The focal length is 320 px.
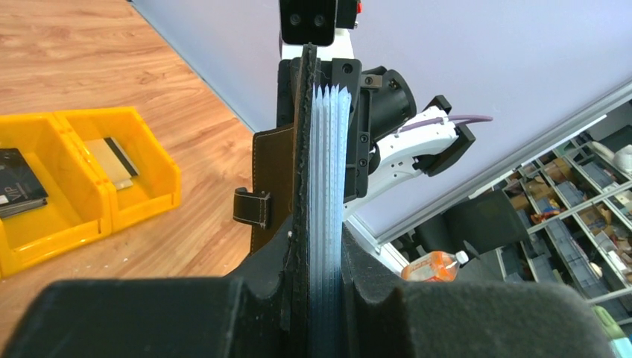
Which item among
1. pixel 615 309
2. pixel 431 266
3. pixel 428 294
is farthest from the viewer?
pixel 615 309

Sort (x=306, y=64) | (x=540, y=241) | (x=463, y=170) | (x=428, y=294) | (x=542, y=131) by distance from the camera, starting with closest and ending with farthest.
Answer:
(x=428, y=294)
(x=306, y=64)
(x=542, y=131)
(x=463, y=170)
(x=540, y=241)

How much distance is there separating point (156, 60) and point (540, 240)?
17.834 ft

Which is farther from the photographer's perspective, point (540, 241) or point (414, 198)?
point (540, 241)

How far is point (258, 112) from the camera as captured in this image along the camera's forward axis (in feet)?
3.097

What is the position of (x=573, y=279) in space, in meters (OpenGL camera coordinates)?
(3.095, -1.191, -3.906)

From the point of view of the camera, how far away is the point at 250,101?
0.934 meters

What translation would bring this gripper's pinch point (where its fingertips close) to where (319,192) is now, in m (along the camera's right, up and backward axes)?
(0.000, 0.016, 0.053)

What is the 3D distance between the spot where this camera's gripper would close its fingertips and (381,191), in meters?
0.449

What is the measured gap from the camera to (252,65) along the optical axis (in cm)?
88.4

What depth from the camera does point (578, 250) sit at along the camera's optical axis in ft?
13.390

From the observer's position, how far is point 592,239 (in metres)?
4.097

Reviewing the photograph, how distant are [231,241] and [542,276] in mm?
4922

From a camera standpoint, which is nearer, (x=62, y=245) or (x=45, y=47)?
(x=62, y=245)

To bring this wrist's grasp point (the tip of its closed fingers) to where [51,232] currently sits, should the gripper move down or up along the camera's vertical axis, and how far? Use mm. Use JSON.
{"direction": "down", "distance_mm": 48}

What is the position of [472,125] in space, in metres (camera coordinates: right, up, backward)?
(0.372, 0.140, -0.792)

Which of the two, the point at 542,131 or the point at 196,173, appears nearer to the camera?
the point at 196,173

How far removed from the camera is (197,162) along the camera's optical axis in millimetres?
677

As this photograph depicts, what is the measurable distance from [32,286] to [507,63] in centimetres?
91.8

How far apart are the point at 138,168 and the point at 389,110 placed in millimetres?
458

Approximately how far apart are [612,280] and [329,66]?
4.918 metres

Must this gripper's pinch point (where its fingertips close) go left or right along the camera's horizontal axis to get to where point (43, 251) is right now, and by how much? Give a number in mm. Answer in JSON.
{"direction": "left", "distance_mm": 330}

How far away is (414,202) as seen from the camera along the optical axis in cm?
92.7

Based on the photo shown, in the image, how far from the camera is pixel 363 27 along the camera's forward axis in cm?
76.5

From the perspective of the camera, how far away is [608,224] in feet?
13.539

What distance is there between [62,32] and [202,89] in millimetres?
292

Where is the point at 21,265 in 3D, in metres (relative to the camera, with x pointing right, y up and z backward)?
(-0.339, -0.094, -0.359)
